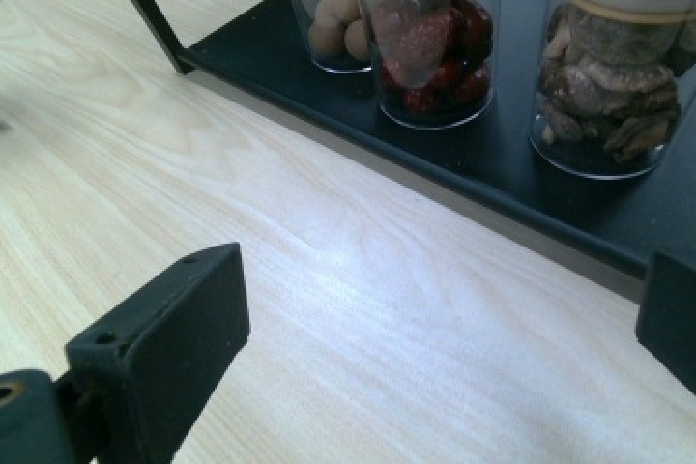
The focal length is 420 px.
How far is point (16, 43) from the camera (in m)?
0.353
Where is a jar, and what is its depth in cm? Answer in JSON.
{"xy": [430, 35], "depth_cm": 18.0}
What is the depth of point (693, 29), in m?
0.131
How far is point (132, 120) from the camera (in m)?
0.268
